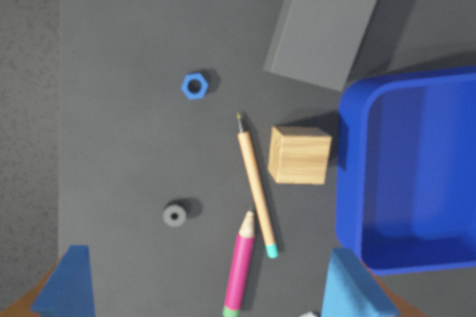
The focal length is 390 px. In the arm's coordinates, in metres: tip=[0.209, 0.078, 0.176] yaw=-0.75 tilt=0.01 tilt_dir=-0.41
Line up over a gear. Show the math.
Gear: at (175, 217)
Going straight down, the gripper lands at: (196, 122)
Error right in the picture ≈ -0.019 m
Error up in the picture ≈ -0.088 m
Picture right, in the arm's axes = (cos(yaw), sin(yaw)) = (cos(-0.75), sin(-0.75)) = (0.732, -0.682)
Picture up, in the arm's axes = (-sin(yaw), cos(yaw)) = (0.682, 0.732)
Move = error right × picture right + error up × picture up = -0.019 × (0.732, -0.682) + (-0.088) × (0.682, 0.732) = (-0.074, -0.051) m
Goal = tip + move = (0.209, 0.078) + (-0.074, -0.051) = (0.135, 0.027) m
Length of the move = √((-0.074)² + (-0.051)²) = 0.090 m
Lined up to begin with (within 0.02 m)? 0.090 ≥ 0.02, so no
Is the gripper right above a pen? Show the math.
Pen: at (256, 187)
Going straight down, the gripper lands at: (196, 122)
Error right in the picture ≈ 0.055 m
Error up in the picture ≈ -0.058 m
Picture right, in the arm's axes = (cos(yaw), sin(yaw)) = (cos(-0.75), sin(-0.75)) = (0.732, -0.682)
Picture up, in the arm's axes = (-sin(yaw), cos(yaw)) = (0.682, 0.732)
Move = error right × picture right + error up × picture up = 0.055 × (0.732, -0.682) + (-0.058) × (0.682, 0.732) = (0.001, -0.080) m
Goal = tip + move = (0.209, 0.078) + (0.001, -0.080) = (0.210, -0.002) m
Length of the move = √(0.001² + (-0.080)²) = 0.080 m
Lined up (within 0.02 m)? 0.080 ≥ 0.02, so no
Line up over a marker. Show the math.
Marker: at (240, 267)
Going straight down, the gripper lands at: (196, 122)
Error right in the picture ≈ 0.043 m
Error up in the picture ≈ -0.136 m
Picture right, in the arm's axes = (cos(yaw), sin(yaw)) = (cos(-0.75), sin(-0.75)) = (0.732, -0.682)
Picture up, in the arm's axes = (-sin(yaw), cos(yaw)) = (0.682, 0.732)
Move = error right × picture right + error up × picture up = 0.043 × (0.732, -0.682) + (-0.136) × (0.682, 0.732) = (-0.061, -0.129) m
Goal = tip + move = (0.209, 0.078) + (-0.061, -0.129) = (0.148, -0.051) m
Length of the move = √((-0.061)² + (-0.129)²) = 0.143 m
Lined up to begin with (within 0.02 m)? 0.143 ≥ 0.02, so no
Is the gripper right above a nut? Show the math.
Nut: at (200, 92)
Going straight down, the gripper lands at: (196, 122)
Error right in the picture ≈ 0.002 m
Error up in the picture ≈ 0.027 m
Picture right, in the arm's axes = (cos(yaw), sin(yaw)) = (cos(-0.75), sin(-0.75)) = (0.732, -0.682)
Picture up, in the arm's axes = (-sin(yaw), cos(yaw)) = (0.682, 0.732)
Move = error right × picture right + error up × picture up = 0.002 × (0.732, -0.682) + 0.027 × (0.682, 0.732) = (0.020, 0.018) m
Goal = tip + move = (0.209, 0.078) + (0.020, 0.018) = (0.229, 0.096) m
Length of the move = √(0.020² + 0.018²) = 0.027 m
Lined up (within 0.02 m)? 0.027 ≥ 0.02, so no
